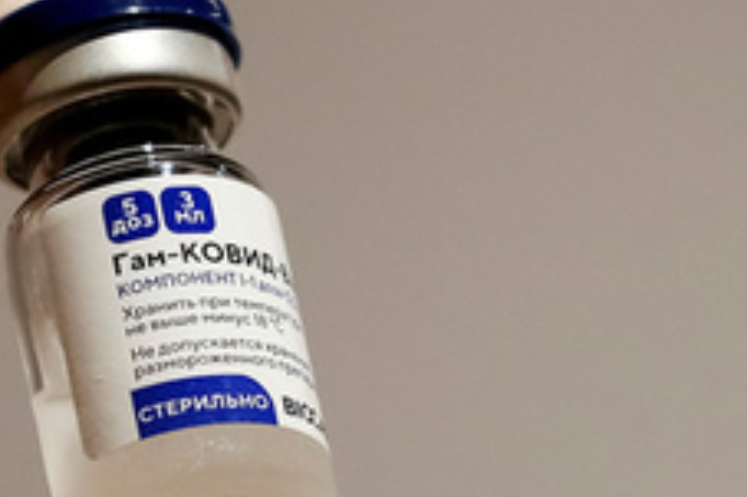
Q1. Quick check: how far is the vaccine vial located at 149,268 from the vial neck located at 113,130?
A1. Roughly 1.9 cm in a straight line.

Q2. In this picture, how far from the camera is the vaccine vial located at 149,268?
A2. 19.7 cm, roughly.

